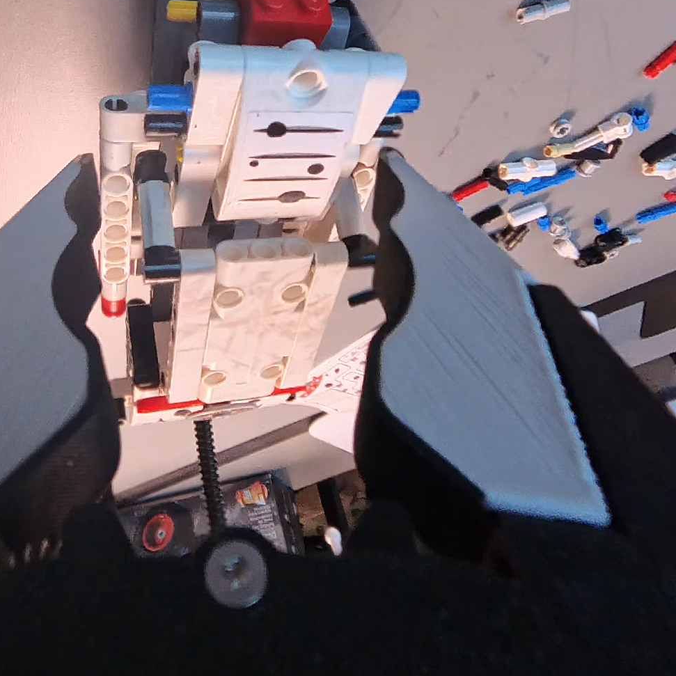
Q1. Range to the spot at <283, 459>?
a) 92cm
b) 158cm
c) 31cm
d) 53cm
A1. d) 53cm

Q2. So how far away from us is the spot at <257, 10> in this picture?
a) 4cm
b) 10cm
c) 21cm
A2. b) 10cm

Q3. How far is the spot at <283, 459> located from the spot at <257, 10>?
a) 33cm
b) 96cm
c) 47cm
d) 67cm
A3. c) 47cm

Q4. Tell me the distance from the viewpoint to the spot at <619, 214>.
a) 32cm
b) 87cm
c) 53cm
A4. a) 32cm

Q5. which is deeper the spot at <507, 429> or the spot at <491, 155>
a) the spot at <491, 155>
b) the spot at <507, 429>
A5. a) the spot at <491, 155>

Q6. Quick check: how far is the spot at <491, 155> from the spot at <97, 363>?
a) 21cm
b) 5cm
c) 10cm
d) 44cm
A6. a) 21cm

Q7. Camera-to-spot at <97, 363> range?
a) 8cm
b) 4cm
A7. a) 8cm

